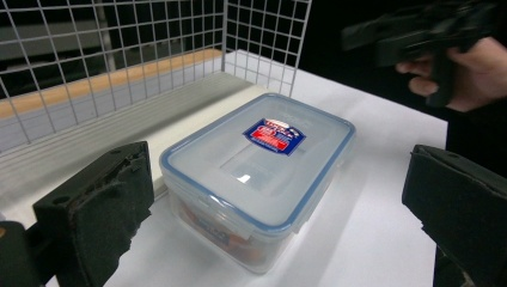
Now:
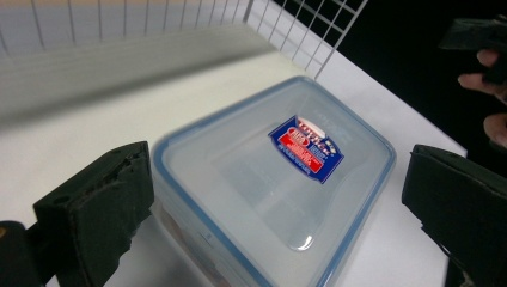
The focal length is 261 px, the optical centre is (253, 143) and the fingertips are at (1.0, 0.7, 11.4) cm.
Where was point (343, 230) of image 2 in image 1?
[310, 182]
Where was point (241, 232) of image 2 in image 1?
[229, 192]
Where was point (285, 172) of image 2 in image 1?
[258, 154]
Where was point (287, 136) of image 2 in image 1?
[258, 132]
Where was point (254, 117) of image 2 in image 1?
[231, 126]
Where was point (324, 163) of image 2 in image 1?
[289, 143]
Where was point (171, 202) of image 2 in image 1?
[177, 184]
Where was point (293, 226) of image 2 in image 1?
[268, 184]
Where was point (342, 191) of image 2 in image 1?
[306, 159]
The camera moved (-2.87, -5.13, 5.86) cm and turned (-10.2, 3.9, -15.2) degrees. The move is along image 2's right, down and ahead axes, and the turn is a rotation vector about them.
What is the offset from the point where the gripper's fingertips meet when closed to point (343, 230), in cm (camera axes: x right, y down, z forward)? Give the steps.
In image 1: (310, 182)
Lens distortion: small
With the camera's turn undone = (310, 182) rotated by (10.2, -3.9, 15.2) degrees = (285, 146)
Parallax in y = 146 - 230 = -84 px
Pixels from centre = 146 - 143 = 3 px
Depth = (focal length * move down - pixels from centre * move ahead) / parallax = (261 * (-5.13) - 3 * 5.86) / (-84) = (-1338.93 - 17.58) / (-84) = -1356.51 / (-84) = 16.1 cm
Right of the camera = (x - centre x) * depth / focal length = (343 - 253) * 16.1 / 261 = 5.6 cm
Down from the camera = (y - centre y) * depth / focal length = (230 - 143) * 16.1 / 261 = 5.4 cm
From the fingertips = (right, down, depth) - fingertips = (5.6, 5.4, 16.1) - (1.0, 0.7, 11.4) = (4.6, 4.7, 4.7) cm
Would the fingertips close on that exact spot? no
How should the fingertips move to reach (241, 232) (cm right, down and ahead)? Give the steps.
In image 1: (229, 192)
Lens distortion: small
With the camera's turn undone = (229, 192) rotated by (10.2, -3.9, 15.2) degrees = (206, 135)
Parallax in y = 135 - 232 = -97 px
Pixels from centre = 135 - 143 = -8 px
Depth = (focal length * move down - pixels from centre * move ahead) / parallax = (261 * (-5.13) - (-8) * 5.86) / (-97) = (-1338.93 - (-46.88)) / (-97) = -1292.05 / (-97) = 13.3 cm
Right of the camera = (x - centre x) * depth / focal length = (241 - 253) * 13.3 / 261 = -0.6 cm
Down from the camera = (y - centre y) * depth / focal length = (232 - 143) * 13.3 / 261 = 4.5 cm
From the fingertips = (right, down, depth) - fingertips = (-0.6, 4.5, 13.3) - (1.0, 0.7, 11.4) = (-1.6, 3.8, 1.9) cm
Would the fingertips close on that exact spot? no
